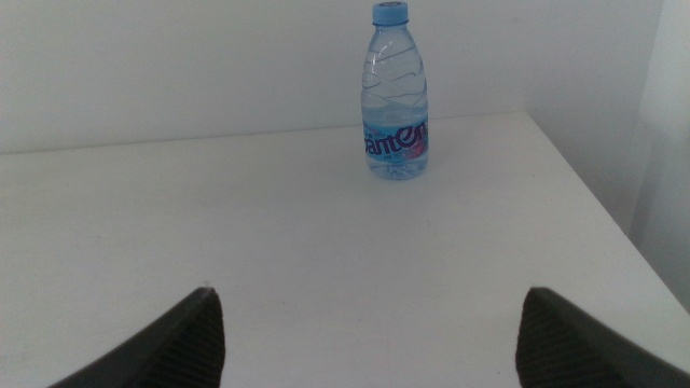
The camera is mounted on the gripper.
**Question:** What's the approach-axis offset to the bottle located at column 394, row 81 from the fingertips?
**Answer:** 13.8 inches

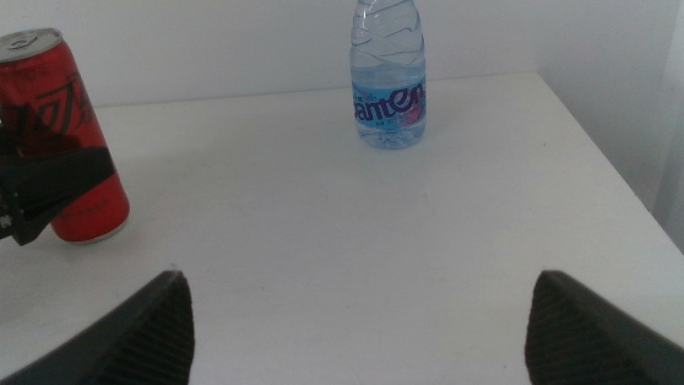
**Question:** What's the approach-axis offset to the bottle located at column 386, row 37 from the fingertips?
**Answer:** 13.8 inches

